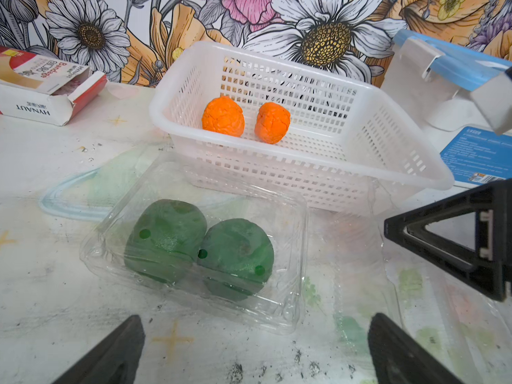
Prompt: Suppose two copies of the box near (x=7, y=81) slid sideways at the same speed in opposite directions. Which way, right or left, is the one that exits the photo first going?
[A] left
[B] right
Response: A

Prompt: If the image were cropped to keep only x >= width / 2, would the part of the white perforated basket near (x=354, y=140) be cut out?
[A] yes
[B] no
Response: B

Prompt: Swinging the camera to the left, is the box near (x=7, y=81) lost from view earlier or later than the middle of the current shot?
[A] earlier
[B] later
Response: B

